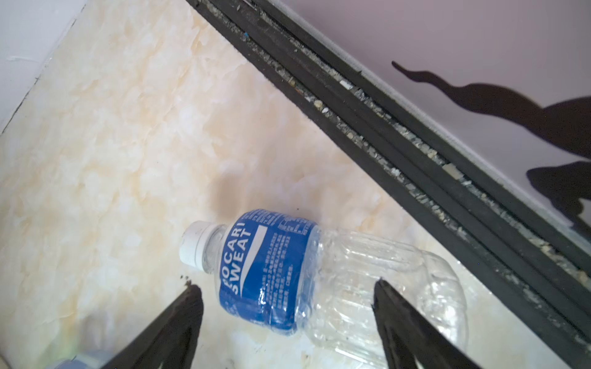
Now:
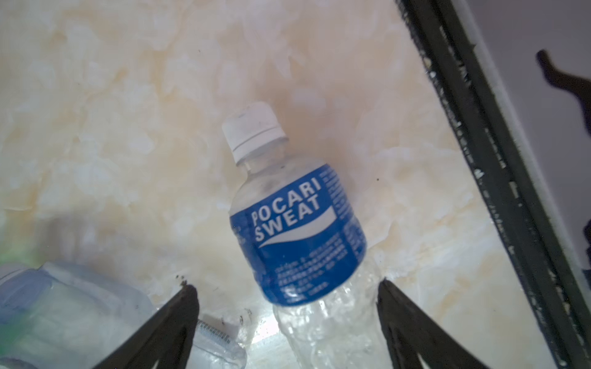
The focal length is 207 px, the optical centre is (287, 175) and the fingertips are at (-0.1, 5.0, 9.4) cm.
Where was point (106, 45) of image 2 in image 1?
[106, 180]
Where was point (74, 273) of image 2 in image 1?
[101, 358]
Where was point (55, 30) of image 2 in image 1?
[78, 183]
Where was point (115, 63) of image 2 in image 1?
[112, 189]
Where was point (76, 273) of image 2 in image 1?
[102, 358]
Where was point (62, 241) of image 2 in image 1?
[92, 334]
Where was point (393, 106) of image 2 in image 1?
[290, 148]
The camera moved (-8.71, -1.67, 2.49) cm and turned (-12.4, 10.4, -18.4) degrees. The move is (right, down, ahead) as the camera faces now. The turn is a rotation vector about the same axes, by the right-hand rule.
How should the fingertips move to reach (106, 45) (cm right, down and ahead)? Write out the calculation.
In image 1: (106, 180)
Lens distortion: small
With the camera's turn undone = (106, 180) rotated by (12.4, -10.4, 18.4) degrees = (31, 50)
Disparity in x = 31 - 106 = -75 px
Pixels from centre = 31 - 287 = -256 px
Depth = (focal length * move right - pixels from centre * move ahead) / disparity = (207 * (-8.71) - (-256) * 2.49) / (-75) = (-1802.97 - (-637.44)) / (-75) = -1165.53 / (-75) = 15.5 cm
Right of the camera: about -13.5 cm
Down from the camera: about -9.1 cm
Offset = (right, down, depth) - fingertips = (-13.5, -9.1, 15.5) - (-0.1, 5.0, 9.4) = (-13.4, -14.1, 6.1) cm
If I closed now, would that point be between the fingertips? no
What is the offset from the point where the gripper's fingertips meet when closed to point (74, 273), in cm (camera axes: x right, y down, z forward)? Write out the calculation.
In image 1: (101, 358)
Lens distortion: small
With the camera's turn undone = (101, 358) rotated by (12.4, -10.4, 18.4) degrees = (4, 246)
Disparity in x = 4 - 74 = -70 px
Pixels from centre = 4 - 287 = -283 px
Depth = (focal length * move right - pixels from centre * move ahead) / disparity = (207 * (-8.71) - (-283) * 2.49) / (-70) = (-1802.97 - (-704.67)) / (-70) = -1098.3 / (-70) = 15.7 cm
Right of the camera: about -16.1 cm
Down from the camera: about 7.0 cm
Offset = (right, down, depth) - fingertips = (-16.1, 7.0, 15.7) - (-0.1, 5.0, 9.4) = (-16.0, 2.0, 6.3) cm
If I closed now, would that point be between the fingertips? no
